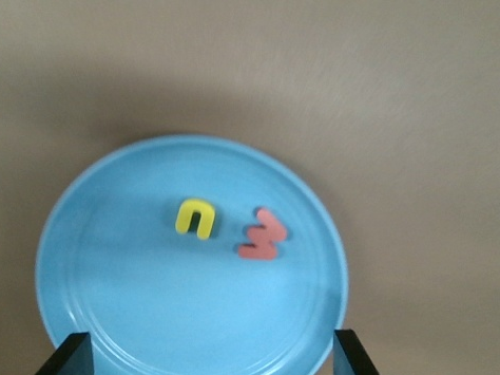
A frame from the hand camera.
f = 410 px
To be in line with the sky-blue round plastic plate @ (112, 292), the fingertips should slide 7.6 centimeters to the left.
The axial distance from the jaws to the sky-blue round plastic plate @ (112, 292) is 11.4 centimeters.
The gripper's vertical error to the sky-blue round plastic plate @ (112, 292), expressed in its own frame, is 2.5 centimeters down.
